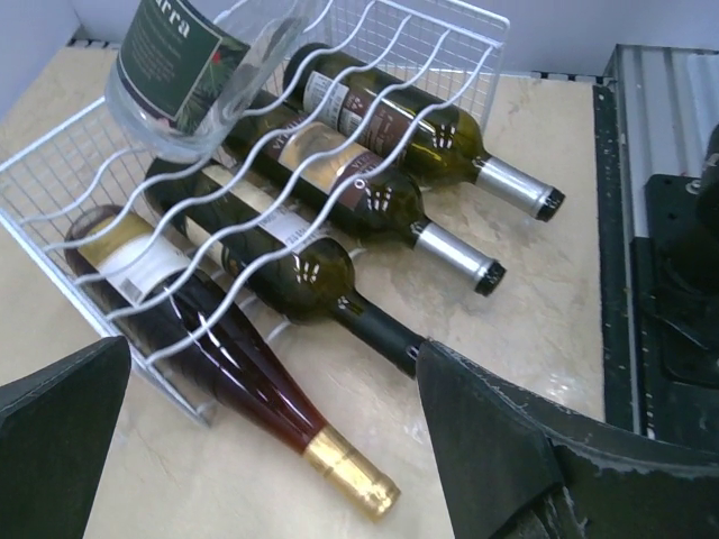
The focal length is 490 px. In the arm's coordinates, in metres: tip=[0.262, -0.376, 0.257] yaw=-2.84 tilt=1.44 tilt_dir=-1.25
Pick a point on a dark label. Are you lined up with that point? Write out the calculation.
Dark label: pixel (179, 55)
Going straight down, the gripper lands at: (331, 483)
Error right in the image: about -0.065 m
Error up in the image: about 0.205 m
Image right, in the arm's axes = (cos(yaw), sin(yaw)) = (cos(-2.84), sin(-2.84)) = (-0.955, -0.297)
Image up, in the arm's axes = (-sin(yaw), cos(yaw)) = (0.297, -0.955)
Move = error right * image right + error up * image up = -0.065 * (-0.955, -0.297) + 0.205 * (0.297, -0.955) = (0.123, -0.176) m
New position = tip + move = (0.262, -0.376) + (0.123, -0.176) = (0.385, -0.552) m
Length of the move = sqrt(0.123^2 + (-0.176)^2) = 0.215 m
Lined up (within 0.02 m)? 0.215 >= 0.02, so no
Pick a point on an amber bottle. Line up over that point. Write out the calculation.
Amber bottle: pixel (228, 362)
Going straight down, the gripper lands at: (331, 483)
Error right in the image: about -0.067 m
Error up in the image: about 0.077 m
Image right, in the arm's axes = (cos(yaw), sin(yaw)) = (cos(-2.84), sin(-2.84)) = (-0.955, -0.297)
Image up, in the arm's axes = (-sin(yaw), cos(yaw)) = (0.297, -0.955)
Move = error right * image right + error up * image up = -0.067 * (-0.955, -0.297) + 0.077 * (0.297, -0.955) = (0.087, -0.054) m
New position = tip + move = (0.262, -0.376) + (0.087, -0.054) = (0.349, -0.430) m
Length of the move = sqrt(0.087^2 + (-0.054)^2) = 0.102 m
Lined up before the move (within 0.02 m)? 0.102 >= 0.02, so no
